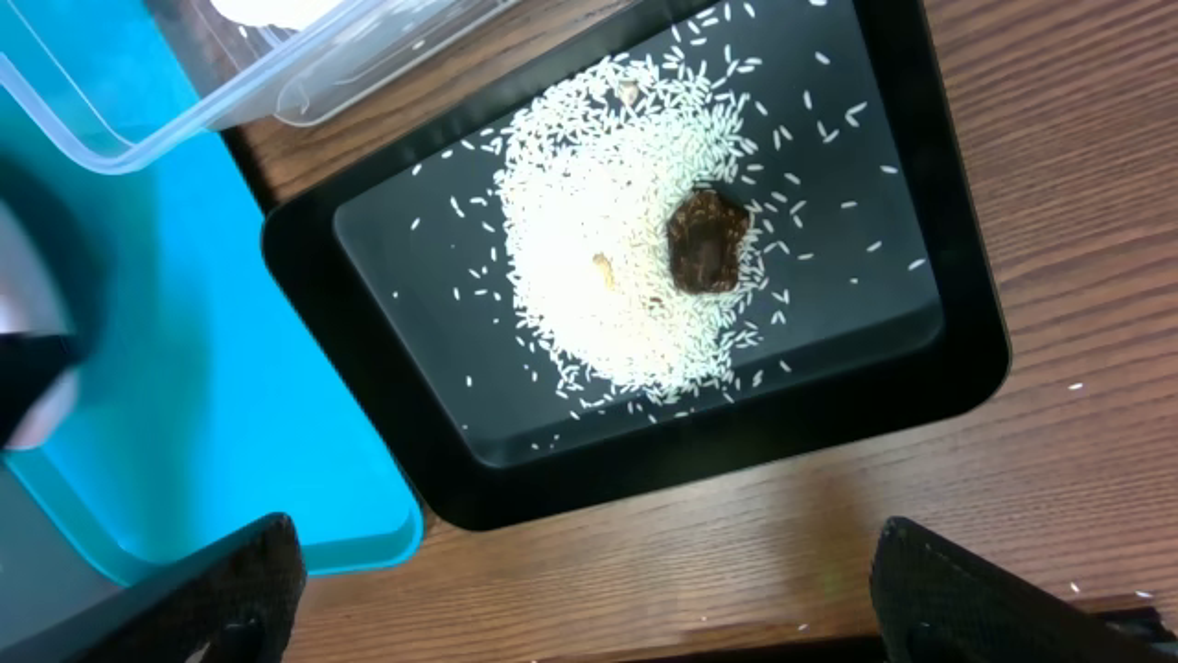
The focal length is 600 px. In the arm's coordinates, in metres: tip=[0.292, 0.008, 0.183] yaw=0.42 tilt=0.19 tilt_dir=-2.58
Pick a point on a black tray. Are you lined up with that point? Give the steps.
Black tray: pixel (893, 350)
Spot straight below the gripper: (665, 227)
Error right in the image ~ 0.104 m
Error up in the image ~ -0.052 m
Image right, in the arm's axes = (cos(yaw), sin(yaw)) = (cos(0.42), sin(0.42)) = (0.913, 0.408)
Image up, in the arm's axes = (-sin(yaw), cos(yaw)) = (-0.408, 0.913)
Move = error right * image right + error up * image up = 0.104 * (0.913, 0.408) + (-0.052) * (-0.408, 0.913) = (0.116, -0.005) m
Goal = tip + move = (0.292, 0.008) + (0.116, -0.005) = (0.408, 0.003) m
Distance to move = sqrt(0.116**2 + (-0.005)**2) = 0.116 m
Lined up (within 0.02 m)? 0.116 >= 0.02, so no
